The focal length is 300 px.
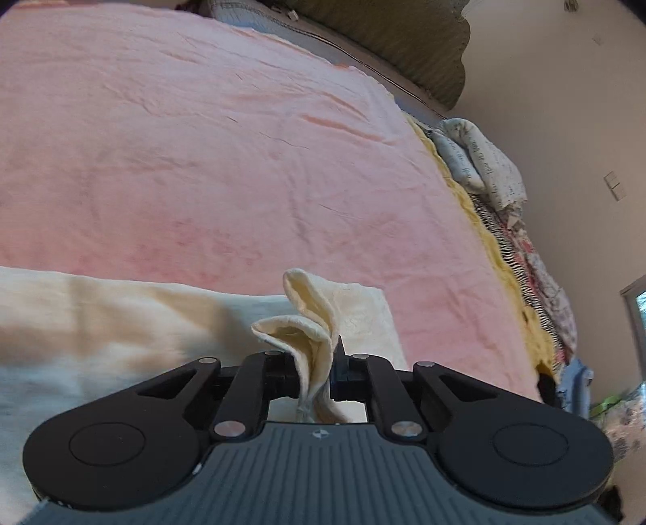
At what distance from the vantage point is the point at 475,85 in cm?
149.2

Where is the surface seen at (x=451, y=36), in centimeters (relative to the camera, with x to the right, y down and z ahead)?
(67.2, -121.4, 109.1)

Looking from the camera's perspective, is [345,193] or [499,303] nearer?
[345,193]

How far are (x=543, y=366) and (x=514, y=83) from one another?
68.97 inches

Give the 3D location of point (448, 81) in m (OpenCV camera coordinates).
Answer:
(0.745, -1.114, 1.393)

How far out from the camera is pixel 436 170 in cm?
51.9

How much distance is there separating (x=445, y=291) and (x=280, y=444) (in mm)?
303

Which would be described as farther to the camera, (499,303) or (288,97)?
(499,303)

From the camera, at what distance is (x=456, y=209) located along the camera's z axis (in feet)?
1.58

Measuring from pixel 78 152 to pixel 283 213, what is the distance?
0.16 m

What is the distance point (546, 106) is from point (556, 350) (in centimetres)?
148.8

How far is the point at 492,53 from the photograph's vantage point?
1.25m

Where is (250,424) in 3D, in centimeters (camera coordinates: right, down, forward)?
(-1.6, 3.5, 6.2)

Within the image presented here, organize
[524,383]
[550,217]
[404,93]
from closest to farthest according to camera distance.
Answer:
[524,383]
[404,93]
[550,217]

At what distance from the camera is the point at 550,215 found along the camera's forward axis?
1310 mm

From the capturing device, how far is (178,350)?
12.5 cm

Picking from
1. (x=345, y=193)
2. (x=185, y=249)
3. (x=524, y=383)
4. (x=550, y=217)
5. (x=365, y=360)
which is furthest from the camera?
(x=550, y=217)

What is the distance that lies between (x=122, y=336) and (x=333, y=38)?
134.4 centimetres

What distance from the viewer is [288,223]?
0.22m

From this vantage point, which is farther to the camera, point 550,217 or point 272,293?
point 550,217

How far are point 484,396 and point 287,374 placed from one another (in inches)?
2.50

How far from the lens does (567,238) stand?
4.061 ft

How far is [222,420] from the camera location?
6.2 cm
